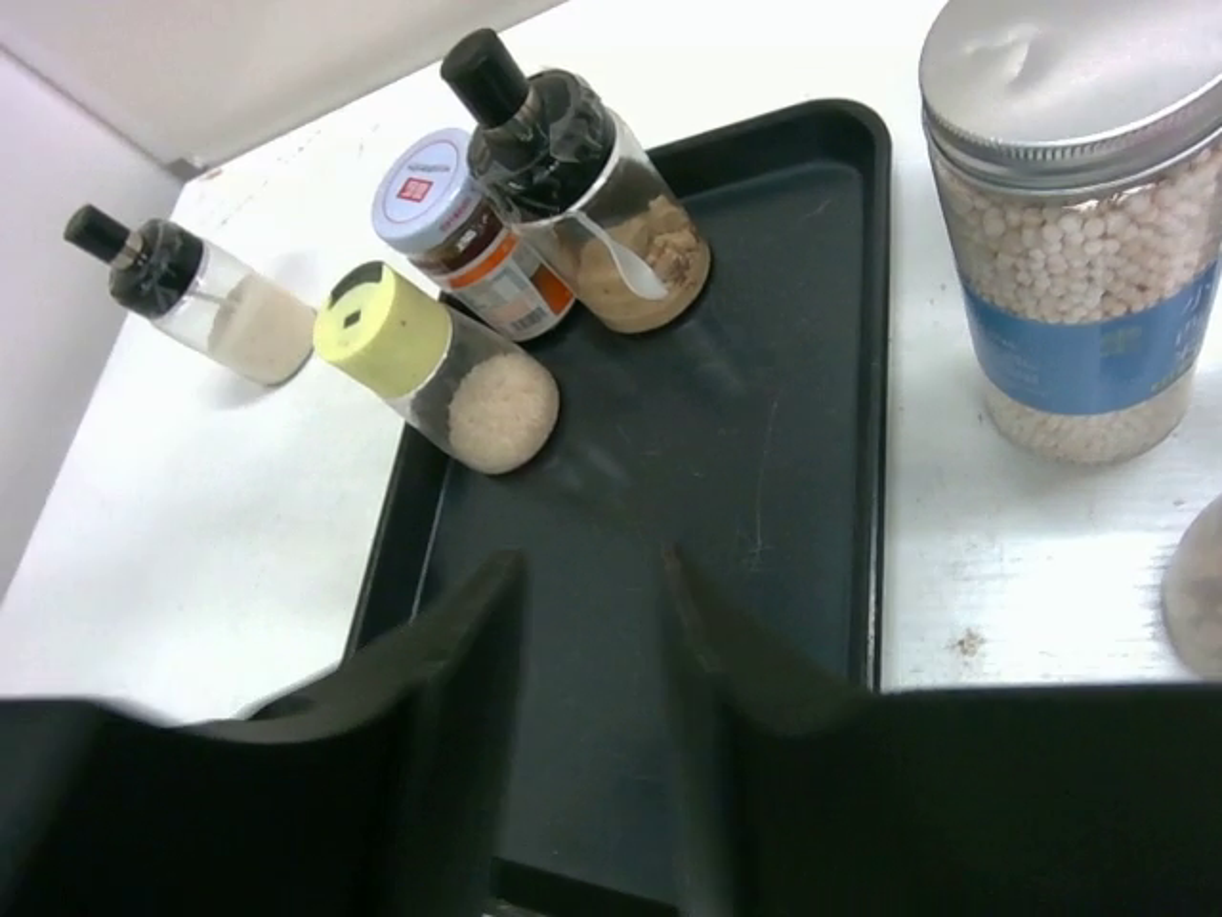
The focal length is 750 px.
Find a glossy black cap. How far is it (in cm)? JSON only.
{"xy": [482, 71], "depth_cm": 26.6}
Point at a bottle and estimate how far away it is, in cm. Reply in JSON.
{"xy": [180, 281], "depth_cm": 43.8}
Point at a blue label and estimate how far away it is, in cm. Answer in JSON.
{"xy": [1096, 367], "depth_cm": 18.9}
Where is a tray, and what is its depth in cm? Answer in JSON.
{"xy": [718, 434], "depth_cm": 31.8}
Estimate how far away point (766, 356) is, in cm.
32.2
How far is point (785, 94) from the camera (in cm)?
37.7
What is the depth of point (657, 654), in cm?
29.4
